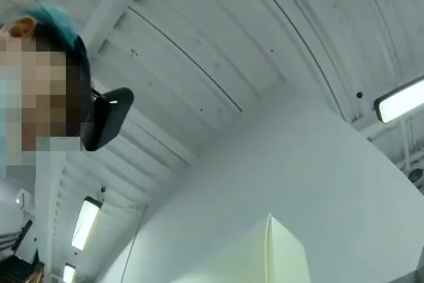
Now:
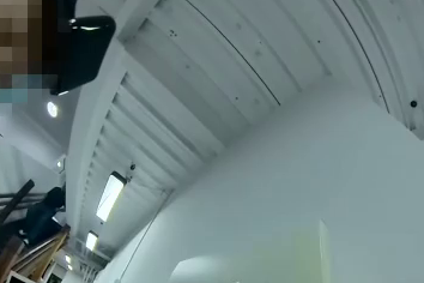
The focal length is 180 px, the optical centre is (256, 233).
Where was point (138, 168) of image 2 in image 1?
[109, 190]
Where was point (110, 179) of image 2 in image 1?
[84, 204]
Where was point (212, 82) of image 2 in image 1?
[176, 97]
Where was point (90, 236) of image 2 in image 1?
[67, 269]
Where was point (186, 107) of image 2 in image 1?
[154, 124]
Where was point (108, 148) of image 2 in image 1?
[75, 174]
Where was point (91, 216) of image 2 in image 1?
[65, 248]
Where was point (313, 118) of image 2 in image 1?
[278, 124]
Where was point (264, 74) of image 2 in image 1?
[224, 85]
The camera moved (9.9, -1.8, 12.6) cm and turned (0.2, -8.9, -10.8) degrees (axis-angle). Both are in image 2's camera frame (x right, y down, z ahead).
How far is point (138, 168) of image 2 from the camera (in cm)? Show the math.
In image 1: (109, 190)
Lens distortion: too large to triangulate
Depth ≈ 189.5 cm
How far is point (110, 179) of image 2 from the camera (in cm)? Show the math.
In image 1: (84, 204)
Lens distortion: too large to triangulate
Depth ≈ 157.9 cm
